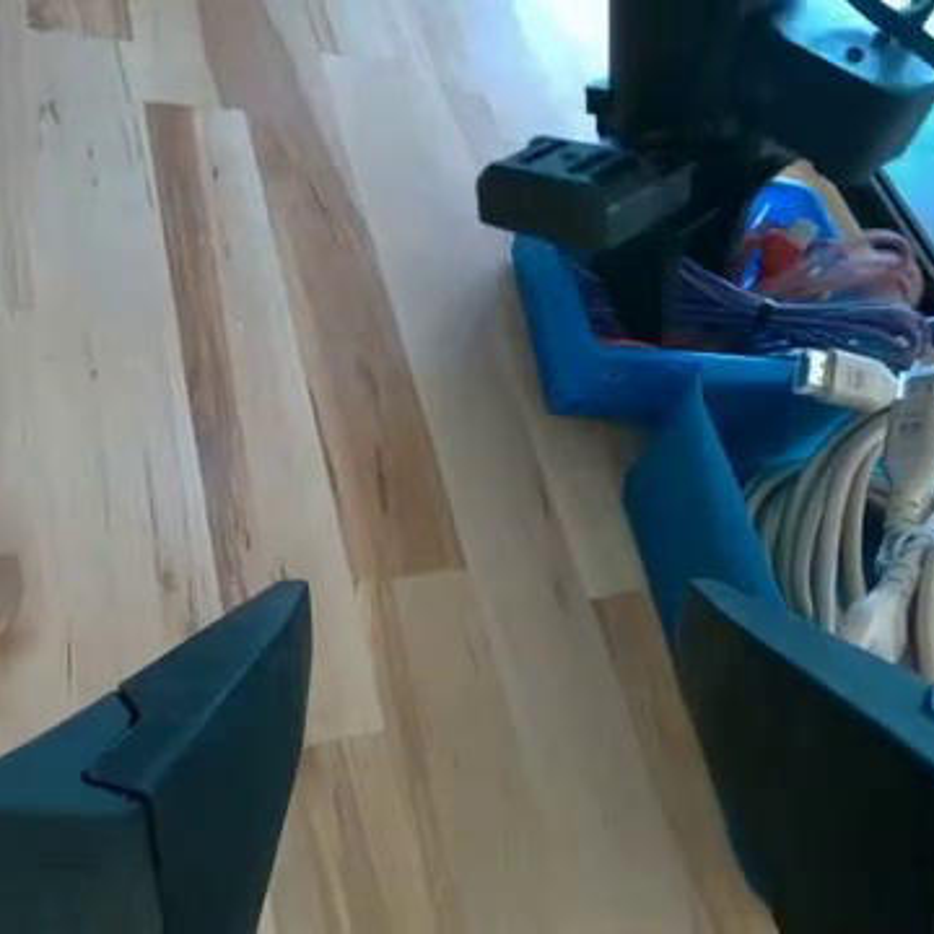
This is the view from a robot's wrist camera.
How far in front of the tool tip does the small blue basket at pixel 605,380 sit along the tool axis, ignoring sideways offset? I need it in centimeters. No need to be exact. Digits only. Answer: 22
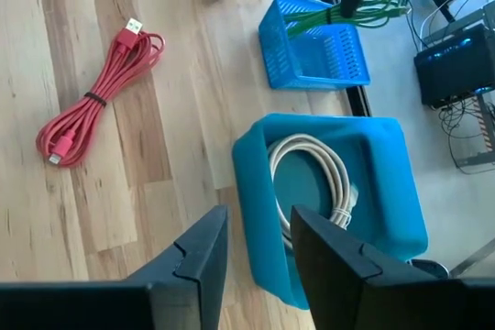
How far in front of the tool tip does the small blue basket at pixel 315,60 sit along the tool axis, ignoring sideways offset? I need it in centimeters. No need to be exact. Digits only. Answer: 37
